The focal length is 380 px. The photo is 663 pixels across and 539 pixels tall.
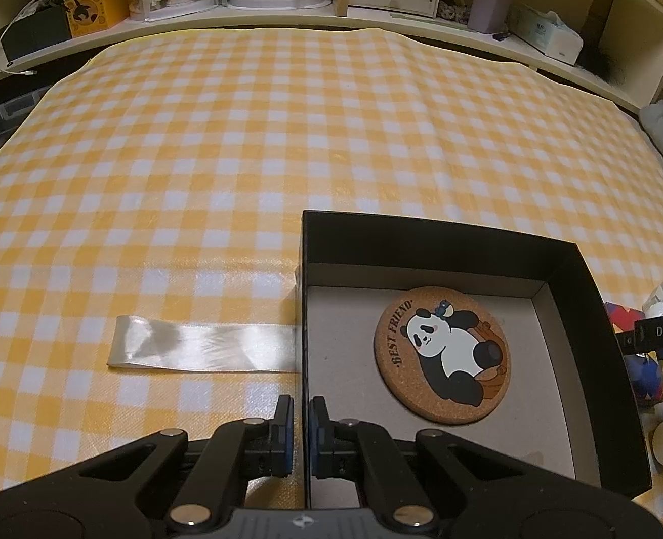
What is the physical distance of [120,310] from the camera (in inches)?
8.83

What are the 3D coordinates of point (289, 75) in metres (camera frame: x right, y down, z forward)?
(-0.046, -0.239, 0.415)

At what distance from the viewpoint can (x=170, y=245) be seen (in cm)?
26.0

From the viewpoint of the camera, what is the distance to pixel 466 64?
0.508m

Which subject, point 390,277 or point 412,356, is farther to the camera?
point 390,277

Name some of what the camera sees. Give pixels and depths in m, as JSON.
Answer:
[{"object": "round cork coaster", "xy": [443, 356], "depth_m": 0.232}, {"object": "desk", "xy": [201, 175], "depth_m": 0.304}, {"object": "white satin ribbon", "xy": [207, 349], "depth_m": 0.218}, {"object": "black open-topped box", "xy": [454, 251], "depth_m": 0.240}]

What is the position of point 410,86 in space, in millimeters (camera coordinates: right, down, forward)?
(101, -230, 425)

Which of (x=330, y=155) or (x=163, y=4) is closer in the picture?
(x=330, y=155)

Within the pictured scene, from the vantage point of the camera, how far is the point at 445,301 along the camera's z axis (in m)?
0.260

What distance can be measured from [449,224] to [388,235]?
0.038 m

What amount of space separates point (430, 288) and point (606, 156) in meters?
0.436

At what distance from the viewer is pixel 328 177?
0.322 meters

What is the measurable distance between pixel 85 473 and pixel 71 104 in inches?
18.76

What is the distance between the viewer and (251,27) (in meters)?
0.522

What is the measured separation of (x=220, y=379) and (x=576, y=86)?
816mm

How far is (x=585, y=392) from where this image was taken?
20.8 cm

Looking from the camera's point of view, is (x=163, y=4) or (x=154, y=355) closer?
(x=154, y=355)

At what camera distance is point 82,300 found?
223 millimetres
